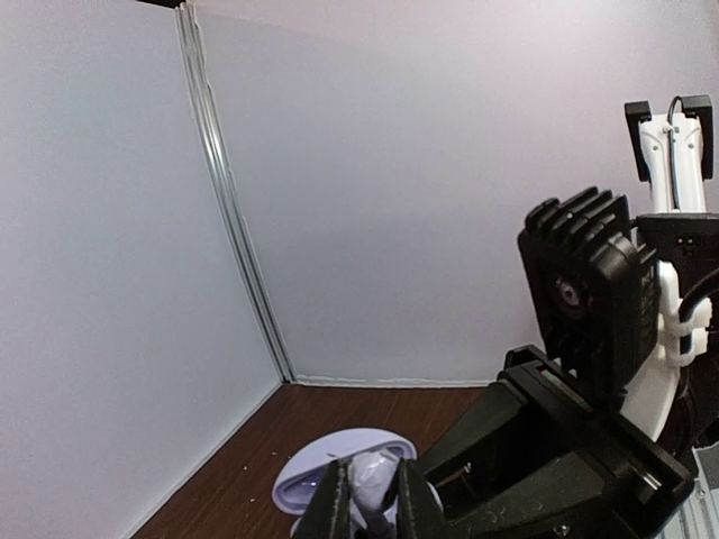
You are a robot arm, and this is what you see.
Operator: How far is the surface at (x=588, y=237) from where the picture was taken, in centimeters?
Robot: Approx. 7.5 cm.
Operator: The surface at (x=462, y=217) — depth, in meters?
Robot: Approx. 0.629 m.
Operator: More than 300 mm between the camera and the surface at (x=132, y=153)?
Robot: Yes.
